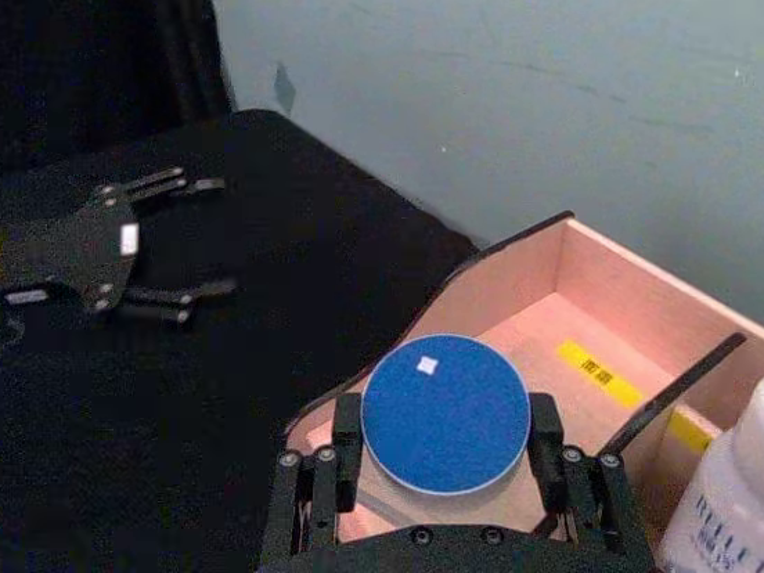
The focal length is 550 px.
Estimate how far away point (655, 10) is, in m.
0.30
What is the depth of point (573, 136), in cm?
38.3
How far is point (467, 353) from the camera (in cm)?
15.8
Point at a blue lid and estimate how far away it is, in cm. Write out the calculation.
Position in the image: (446, 410)
Endpoints: (361, 415), (529, 415)
Span in the image = 529 - 361 = 168 px
Real span ≈ 4.6 cm
Distance = focal length · real span / span in the image = 550 · 4.6 / 168 = 15.1 cm
